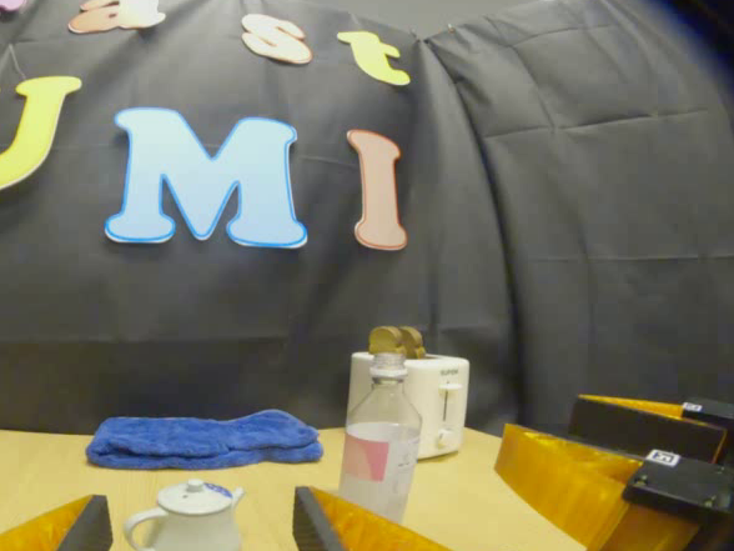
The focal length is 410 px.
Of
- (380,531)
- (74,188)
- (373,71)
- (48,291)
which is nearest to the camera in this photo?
(380,531)

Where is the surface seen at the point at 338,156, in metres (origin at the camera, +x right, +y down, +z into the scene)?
(-0.046, -0.308, 0.895)

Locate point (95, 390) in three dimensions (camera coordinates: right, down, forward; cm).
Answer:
(-45.4, 22.3, 53.7)

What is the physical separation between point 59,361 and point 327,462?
19.63 inches

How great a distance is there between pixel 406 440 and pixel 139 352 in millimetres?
520

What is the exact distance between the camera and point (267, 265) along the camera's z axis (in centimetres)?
74.4

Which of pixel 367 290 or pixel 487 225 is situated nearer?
pixel 367 290

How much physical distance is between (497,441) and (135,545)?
0.67 m

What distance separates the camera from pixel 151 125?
67.3 centimetres

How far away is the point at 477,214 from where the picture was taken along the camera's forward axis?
40.98 inches

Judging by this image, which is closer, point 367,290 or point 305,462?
point 305,462

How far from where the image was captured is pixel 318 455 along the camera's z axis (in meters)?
0.56

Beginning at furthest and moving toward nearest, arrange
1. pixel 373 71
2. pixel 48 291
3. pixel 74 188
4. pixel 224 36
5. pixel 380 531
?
pixel 373 71 → pixel 224 36 → pixel 74 188 → pixel 48 291 → pixel 380 531

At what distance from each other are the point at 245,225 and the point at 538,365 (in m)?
0.77

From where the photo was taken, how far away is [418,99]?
1103 mm

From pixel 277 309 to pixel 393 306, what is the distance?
278mm

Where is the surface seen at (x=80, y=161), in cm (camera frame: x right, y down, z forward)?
(-50.6, -27.1, 58.5)

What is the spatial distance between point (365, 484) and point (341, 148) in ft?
2.67

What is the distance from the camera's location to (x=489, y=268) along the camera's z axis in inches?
39.72

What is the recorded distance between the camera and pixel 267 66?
86.1 centimetres

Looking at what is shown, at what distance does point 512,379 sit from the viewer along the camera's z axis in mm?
952

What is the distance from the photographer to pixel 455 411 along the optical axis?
60.5 cm

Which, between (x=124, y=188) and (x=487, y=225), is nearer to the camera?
(x=124, y=188)
